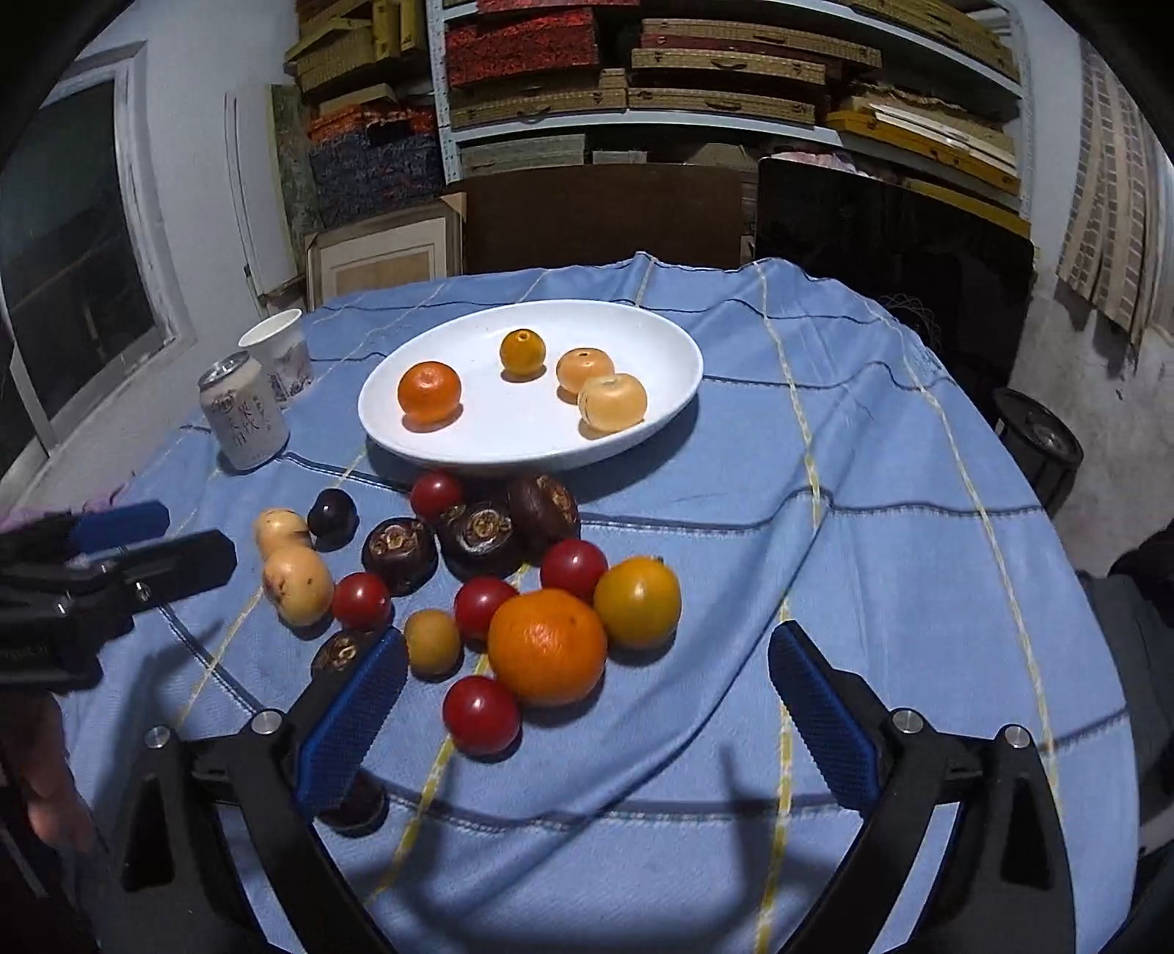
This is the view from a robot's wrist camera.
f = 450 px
the red tomato at pixel x=483, y=720 distance from lens (centimeters) ... 14.6
the large orange mandarin at pixel x=548, y=641 distance from viewpoint (centimeters) ... 15.4
the pale yellow fruit at pixel x=295, y=577-the white plate closer to camera ... pale yellow fruit
required jaw opening for the large orange mandarin at pixel x=548, y=641 (centimeters) ... 4.4
the pale yellow fruit at pixel x=295, y=577 / the white plate at pixel x=511, y=425 distance (centimeters) ... 17.5
3D distance between the large orange mandarin at pixel x=548, y=641 and the red tomato at pixel x=483, y=720 (centimeters) ... 3.9
